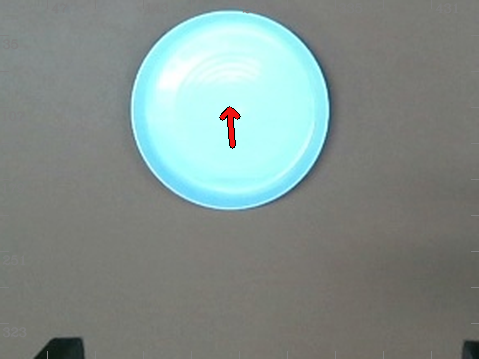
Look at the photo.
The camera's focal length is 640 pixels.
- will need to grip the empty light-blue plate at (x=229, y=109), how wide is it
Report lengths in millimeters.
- ~189 mm
